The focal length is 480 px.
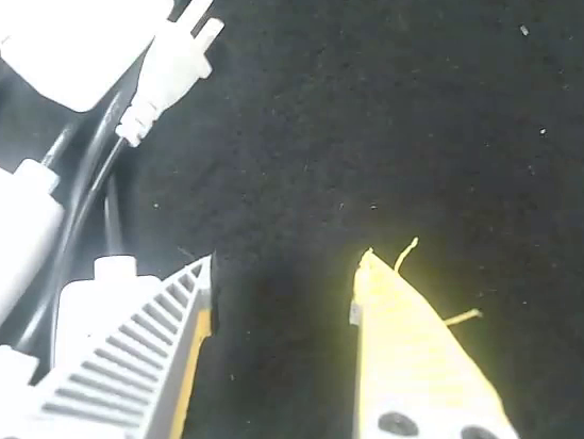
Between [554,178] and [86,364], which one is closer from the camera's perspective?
[86,364]

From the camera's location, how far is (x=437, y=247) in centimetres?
16.9

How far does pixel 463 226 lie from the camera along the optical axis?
172 mm

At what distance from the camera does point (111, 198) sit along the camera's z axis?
14.8 centimetres

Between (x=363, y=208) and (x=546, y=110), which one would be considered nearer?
(x=363, y=208)

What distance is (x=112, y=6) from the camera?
14.1cm

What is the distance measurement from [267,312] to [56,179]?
0.077 meters

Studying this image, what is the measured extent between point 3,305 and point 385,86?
14.4 centimetres

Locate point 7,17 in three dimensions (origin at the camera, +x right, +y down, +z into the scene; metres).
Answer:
(-0.085, -0.060, 0.139)

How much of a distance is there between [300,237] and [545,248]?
8.6 cm

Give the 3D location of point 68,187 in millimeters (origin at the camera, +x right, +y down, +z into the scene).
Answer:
(-69, -10, 145)

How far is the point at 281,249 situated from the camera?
16.0 centimetres

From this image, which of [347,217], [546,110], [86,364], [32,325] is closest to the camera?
[86,364]

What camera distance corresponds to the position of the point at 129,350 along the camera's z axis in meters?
0.085

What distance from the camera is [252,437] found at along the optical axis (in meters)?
0.146

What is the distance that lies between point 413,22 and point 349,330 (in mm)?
119

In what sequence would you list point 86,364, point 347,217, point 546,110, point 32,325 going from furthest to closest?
point 546,110, point 347,217, point 32,325, point 86,364

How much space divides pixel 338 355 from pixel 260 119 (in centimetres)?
8.3

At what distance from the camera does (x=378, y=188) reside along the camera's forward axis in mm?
170

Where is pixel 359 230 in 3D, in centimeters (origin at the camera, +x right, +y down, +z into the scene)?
(2.3, 0.4, 16.5)

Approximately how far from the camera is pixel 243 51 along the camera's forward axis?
0.568 feet

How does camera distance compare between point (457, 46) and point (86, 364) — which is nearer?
point (86, 364)
